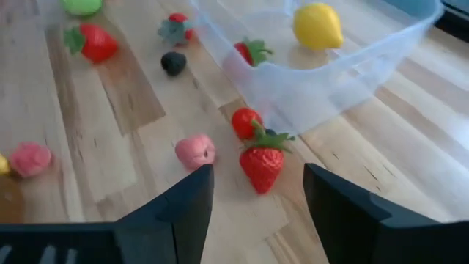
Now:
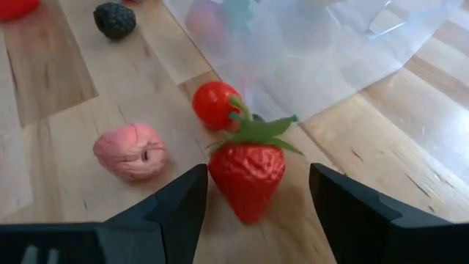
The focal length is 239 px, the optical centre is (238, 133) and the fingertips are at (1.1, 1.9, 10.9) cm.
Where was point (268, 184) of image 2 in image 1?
[275, 169]
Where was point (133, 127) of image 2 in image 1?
[200, 137]
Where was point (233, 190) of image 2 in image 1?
[254, 173]
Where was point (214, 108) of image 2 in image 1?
[245, 126]
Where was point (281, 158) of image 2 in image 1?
[282, 155]
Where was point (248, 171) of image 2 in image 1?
[264, 162]
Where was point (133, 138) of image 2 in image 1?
[200, 143]
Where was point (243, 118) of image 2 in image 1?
[263, 132]
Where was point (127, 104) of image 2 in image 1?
[185, 120]
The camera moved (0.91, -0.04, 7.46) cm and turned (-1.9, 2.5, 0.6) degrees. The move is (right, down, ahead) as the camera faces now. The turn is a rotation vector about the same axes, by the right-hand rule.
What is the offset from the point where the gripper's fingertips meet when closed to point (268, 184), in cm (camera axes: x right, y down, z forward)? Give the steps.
Same point in image 1: (275, 169)
Lens distortion: small
With the camera's turn undone = (275, 169) rotated by (1.9, -2.5, -0.6) degrees = (265, 160)
Disparity in y = 160 - 184 = -24 px
Pixels from centre = 160 - 133 = 27 px
Depth = (focal length * move down - pixels from centre * move ahead) / disparity = (239 * (-0.04) - 27 * 7.46) / (-24) = (-9.56 - 201.42) / (-24) = -210.98 / (-24) = 8.8 cm
Right of the camera = (x - centre x) * depth / focal length = (268 - 238) * 8.8 / 239 = 1.1 cm
Down from the camera = (y - centre y) * depth / focal length = (184 - 133) * 8.8 / 239 = 1.9 cm
Offset = (right, down, depth) - fingertips = (1.1, 1.9, 8.8) - (1.1, 1.9, 10.9) = (0.0, 0.0, -2.1) cm
If I closed now, would that point be between the fingertips? yes
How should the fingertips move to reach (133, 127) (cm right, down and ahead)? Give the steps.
Same point in image 1: (200, 137)
Lens distortion: small
With the camera's turn undone = (200, 137) rotated by (1.9, -2.5, -0.6) degrees = (189, 130)
Disparity in x = 189 - 133 = 56 px
Pixels from centre = 189 - 238 = -49 px
Depth = (focal length * move right - pixels from centre * move ahead) / disparity = (239 * 0.91 - (-49) * 7.46) / 56 = (217.49 - (-365.54)) / 56 = 583.03 / 56 = 10.4 cm
Right of the camera = (x - centre x) * depth / focal length = (133 - 238) * 10.4 / 239 = -4.6 cm
Down from the camera = (y - centre y) * depth / focal length = (127 - 133) * 10.4 / 239 = -0.3 cm
Offset = (right, down, depth) - fingertips = (-4.6, -0.3, 10.4) - (1.1, 1.9, 10.9) = (-5.7, -2.2, -0.5) cm
If I closed now, would that point be between the fingertips? no
